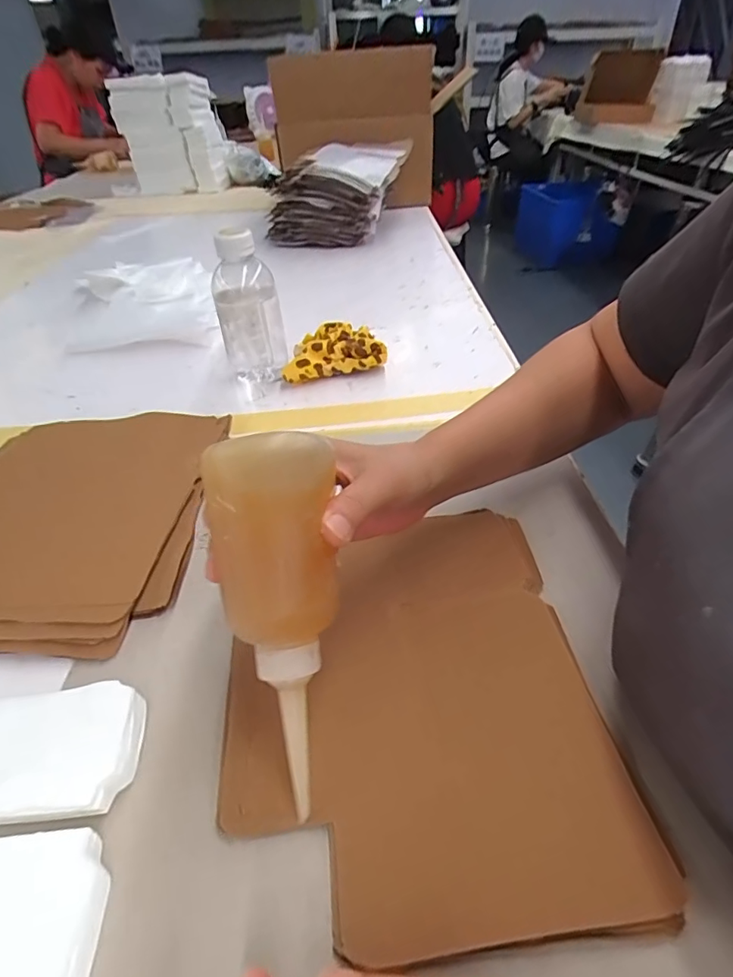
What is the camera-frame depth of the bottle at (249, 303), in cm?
56.7
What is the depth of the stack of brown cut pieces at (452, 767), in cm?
28.9
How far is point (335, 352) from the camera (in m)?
0.573
